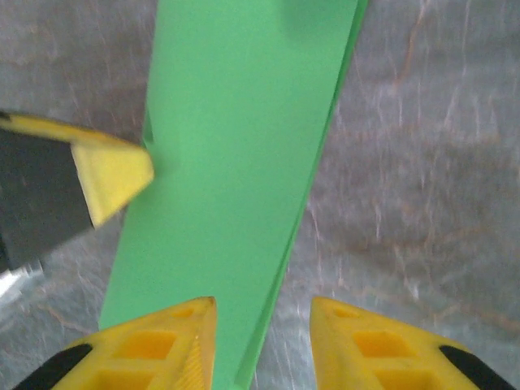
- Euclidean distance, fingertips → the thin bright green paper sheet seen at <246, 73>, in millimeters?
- roughly 98 millimeters
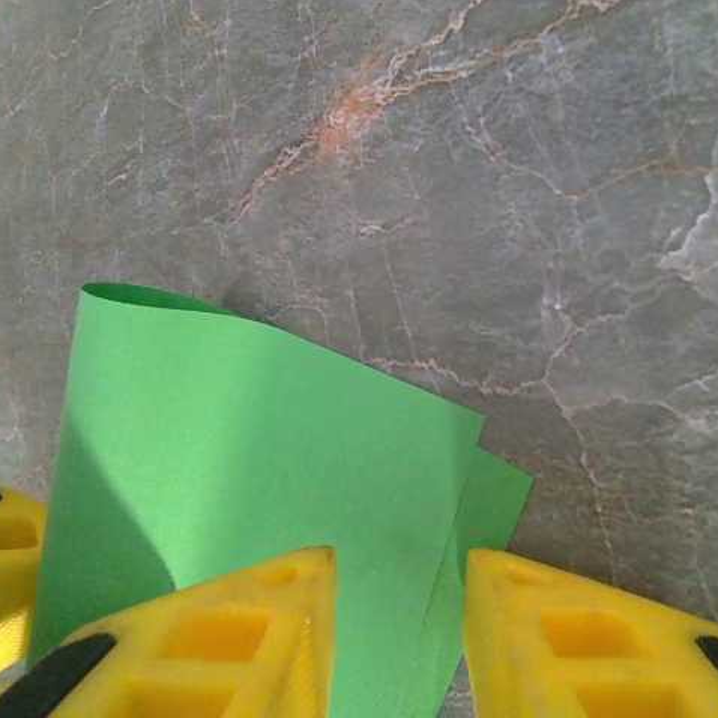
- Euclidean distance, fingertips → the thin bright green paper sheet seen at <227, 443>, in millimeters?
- roughly 47 millimeters
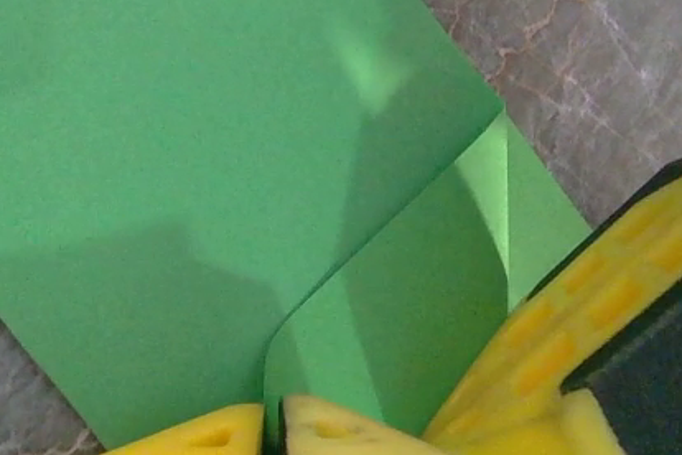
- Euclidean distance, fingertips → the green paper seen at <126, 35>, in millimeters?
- roughly 64 millimeters
